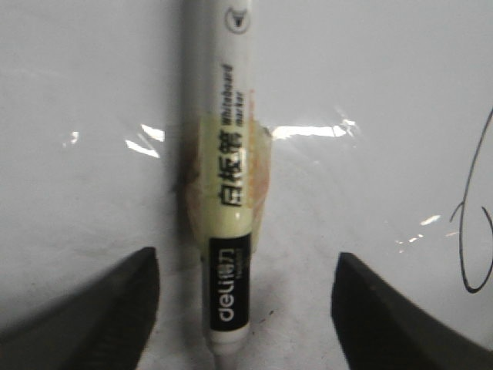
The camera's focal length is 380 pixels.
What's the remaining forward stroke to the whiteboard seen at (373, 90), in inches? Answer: 2.0
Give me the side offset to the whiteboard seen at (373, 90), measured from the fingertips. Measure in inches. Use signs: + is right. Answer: 2.0
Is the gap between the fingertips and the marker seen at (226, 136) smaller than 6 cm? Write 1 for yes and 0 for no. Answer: 1
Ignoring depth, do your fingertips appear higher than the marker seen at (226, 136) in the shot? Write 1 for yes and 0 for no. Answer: 0
